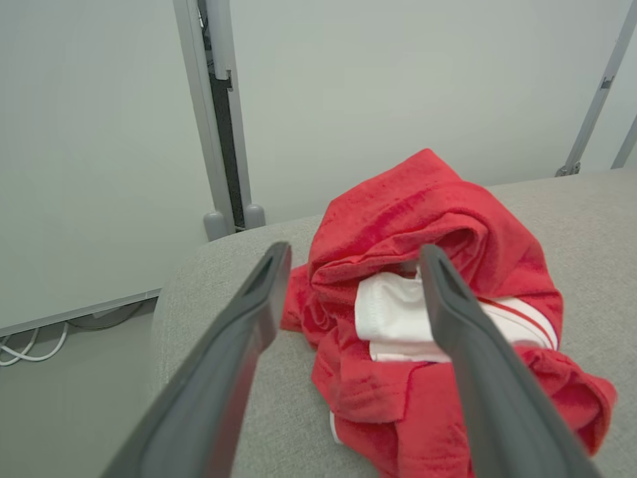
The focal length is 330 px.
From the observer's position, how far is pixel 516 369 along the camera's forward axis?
6.2cm

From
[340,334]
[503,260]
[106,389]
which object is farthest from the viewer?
[106,389]

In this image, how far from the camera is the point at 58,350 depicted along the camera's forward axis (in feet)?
2.327

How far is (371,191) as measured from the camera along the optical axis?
0.770 feet

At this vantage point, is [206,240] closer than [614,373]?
No

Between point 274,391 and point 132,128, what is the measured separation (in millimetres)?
503

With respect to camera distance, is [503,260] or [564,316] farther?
[564,316]

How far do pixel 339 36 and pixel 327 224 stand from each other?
47.9 cm

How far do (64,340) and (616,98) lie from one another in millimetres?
1576

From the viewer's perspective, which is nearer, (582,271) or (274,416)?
(274,416)

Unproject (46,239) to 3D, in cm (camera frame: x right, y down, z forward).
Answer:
(-46.8, 0.0, 60.0)

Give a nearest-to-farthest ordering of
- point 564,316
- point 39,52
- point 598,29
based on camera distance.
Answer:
point 564,316, point 39,52, point 598,29

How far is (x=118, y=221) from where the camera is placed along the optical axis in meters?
0.628

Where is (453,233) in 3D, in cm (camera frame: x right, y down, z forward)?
(7.2, -0.3, 16.6)

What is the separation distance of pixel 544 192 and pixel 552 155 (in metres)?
0.647

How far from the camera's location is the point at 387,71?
0.638 m

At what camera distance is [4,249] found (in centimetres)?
58.4

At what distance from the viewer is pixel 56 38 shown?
460mm

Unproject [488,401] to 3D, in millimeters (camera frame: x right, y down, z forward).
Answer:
(33, 32, 59)

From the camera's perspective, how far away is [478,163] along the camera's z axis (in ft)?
2.870

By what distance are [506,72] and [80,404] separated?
3.728 feet

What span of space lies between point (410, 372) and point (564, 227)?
378 millimetres

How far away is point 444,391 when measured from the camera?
153 millimetres
